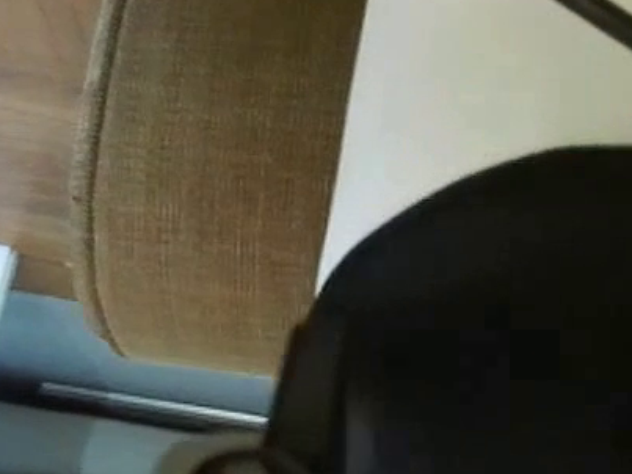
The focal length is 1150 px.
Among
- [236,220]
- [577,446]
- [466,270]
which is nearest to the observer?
[577,446]

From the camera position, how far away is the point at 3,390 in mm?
3983

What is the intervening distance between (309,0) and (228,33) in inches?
2.12

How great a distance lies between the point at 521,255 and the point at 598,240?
2.1 cm

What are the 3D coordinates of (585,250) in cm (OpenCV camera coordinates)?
(6.7, 0.3, 28.1)

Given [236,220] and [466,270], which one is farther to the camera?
[236,220]

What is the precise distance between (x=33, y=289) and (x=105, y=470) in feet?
3.110

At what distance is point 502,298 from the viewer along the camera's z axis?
0.954 feet

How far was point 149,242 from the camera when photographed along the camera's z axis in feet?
2.374

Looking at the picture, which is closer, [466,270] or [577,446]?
[577,446]

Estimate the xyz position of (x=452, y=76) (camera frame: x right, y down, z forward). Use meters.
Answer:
(0.042, -0.049, 0.347)

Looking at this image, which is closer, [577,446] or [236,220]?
[577,446]

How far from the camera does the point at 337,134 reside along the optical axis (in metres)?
0.699

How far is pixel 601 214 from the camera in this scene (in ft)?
0.936

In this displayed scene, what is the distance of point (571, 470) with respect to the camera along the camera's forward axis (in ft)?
0.829

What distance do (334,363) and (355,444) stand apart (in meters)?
0.179

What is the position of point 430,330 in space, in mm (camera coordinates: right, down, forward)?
(31, 25, 306)

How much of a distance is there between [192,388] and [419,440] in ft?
11.998

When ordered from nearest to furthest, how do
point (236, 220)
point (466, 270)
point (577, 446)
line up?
point (577, 446), point (466, 270), point (236, 220)

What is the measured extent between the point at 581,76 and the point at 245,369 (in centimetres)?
51.0

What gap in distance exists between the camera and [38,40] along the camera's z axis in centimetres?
195.2

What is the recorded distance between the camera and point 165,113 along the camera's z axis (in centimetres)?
70.8

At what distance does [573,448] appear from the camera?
0.838 ft
